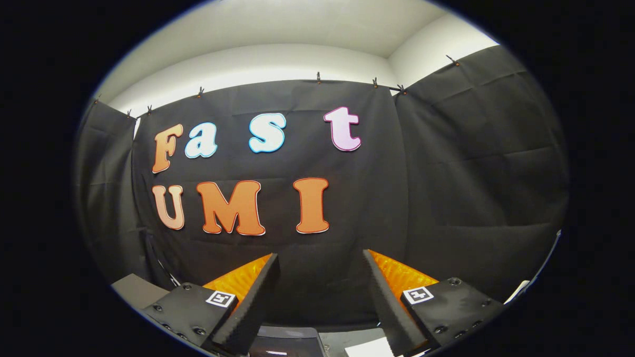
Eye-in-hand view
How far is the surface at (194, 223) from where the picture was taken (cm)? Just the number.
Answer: 75.9
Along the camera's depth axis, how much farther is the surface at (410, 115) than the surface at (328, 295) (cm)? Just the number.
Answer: 13.8
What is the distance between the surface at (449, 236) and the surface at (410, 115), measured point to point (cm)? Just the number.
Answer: 93.2
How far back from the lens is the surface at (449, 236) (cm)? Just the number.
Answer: 67.1
